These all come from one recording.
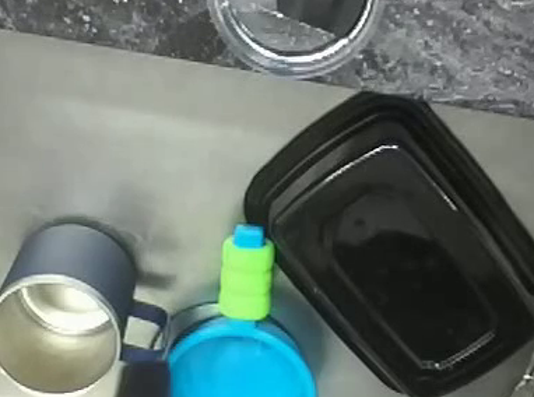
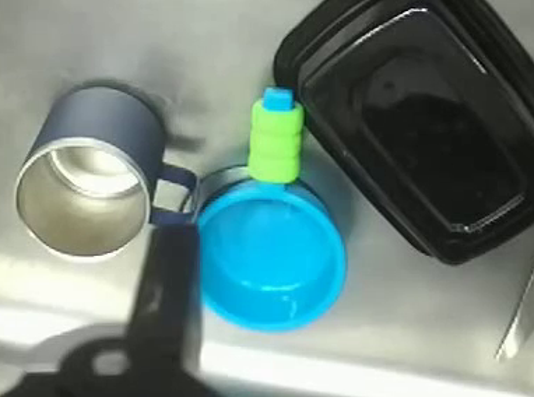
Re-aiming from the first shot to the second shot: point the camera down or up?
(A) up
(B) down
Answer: (B) down
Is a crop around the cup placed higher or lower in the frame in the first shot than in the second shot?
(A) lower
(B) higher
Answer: (A) lower
